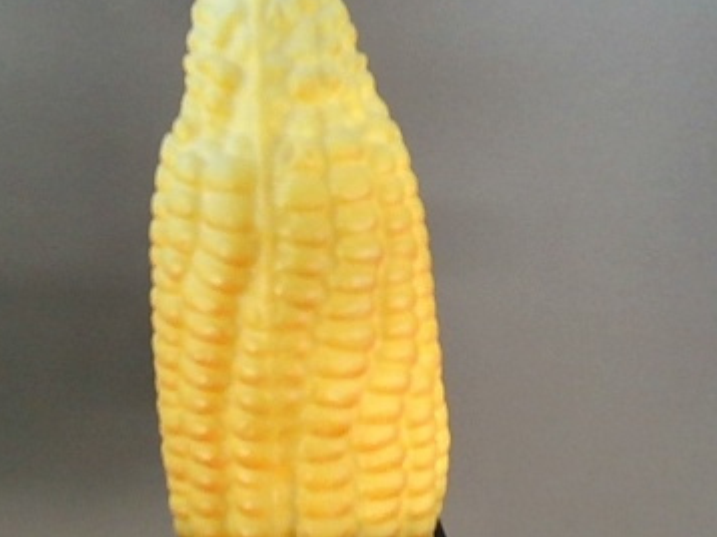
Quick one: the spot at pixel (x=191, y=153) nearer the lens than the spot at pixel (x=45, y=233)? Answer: Yep
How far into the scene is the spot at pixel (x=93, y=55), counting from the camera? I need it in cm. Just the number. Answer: 29.9
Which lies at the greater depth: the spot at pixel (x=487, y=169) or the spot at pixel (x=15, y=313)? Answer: spot at pixel (x=15, y=313)
